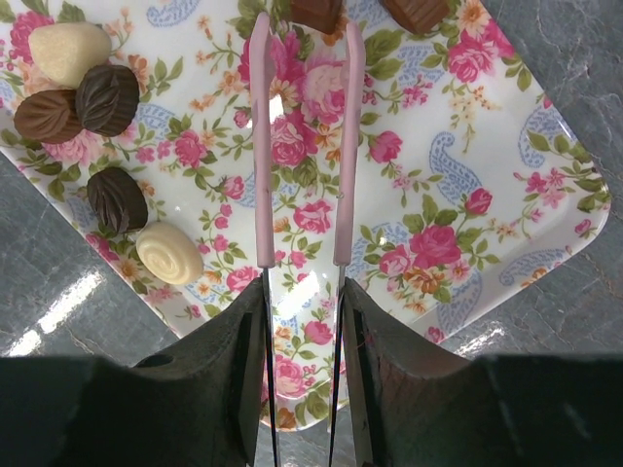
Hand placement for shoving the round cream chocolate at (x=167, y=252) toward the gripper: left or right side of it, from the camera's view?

Left

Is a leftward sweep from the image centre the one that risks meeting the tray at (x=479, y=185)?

No

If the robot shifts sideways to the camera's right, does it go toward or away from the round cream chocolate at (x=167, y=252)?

Away from

